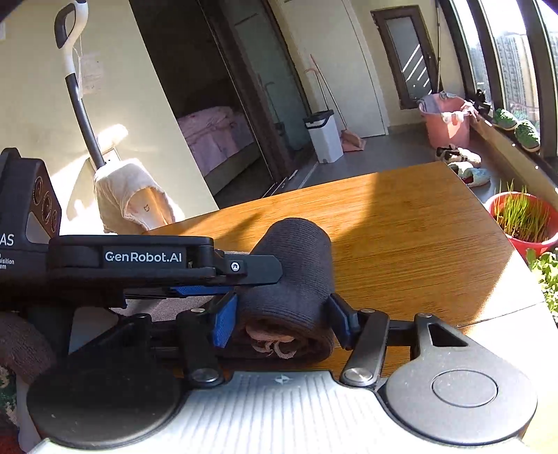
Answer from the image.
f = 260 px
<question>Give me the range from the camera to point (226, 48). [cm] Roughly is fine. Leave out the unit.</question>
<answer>135</answer>
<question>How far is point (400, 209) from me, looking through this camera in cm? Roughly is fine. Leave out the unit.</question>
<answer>27</answer>
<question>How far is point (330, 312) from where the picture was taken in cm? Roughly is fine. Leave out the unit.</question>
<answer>12</answer>
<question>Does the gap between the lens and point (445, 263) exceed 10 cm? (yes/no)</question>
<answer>Yes.</answer>
